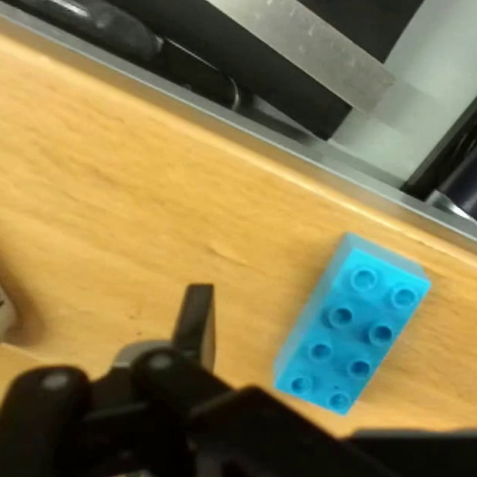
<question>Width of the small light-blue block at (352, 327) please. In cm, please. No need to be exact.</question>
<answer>4 centimetres.</answer>
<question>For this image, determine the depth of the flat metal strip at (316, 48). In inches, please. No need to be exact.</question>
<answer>12 inches.</answer>
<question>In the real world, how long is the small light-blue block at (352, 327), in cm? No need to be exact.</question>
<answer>7 centimetres.</answer>
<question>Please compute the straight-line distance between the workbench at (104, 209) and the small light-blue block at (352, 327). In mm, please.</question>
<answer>110 millimetres.</answer>
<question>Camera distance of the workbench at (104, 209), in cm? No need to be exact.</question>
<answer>23 centimetres.</answer>
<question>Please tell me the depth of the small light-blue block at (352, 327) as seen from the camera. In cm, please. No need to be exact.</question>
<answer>23 centimetres.</answer>
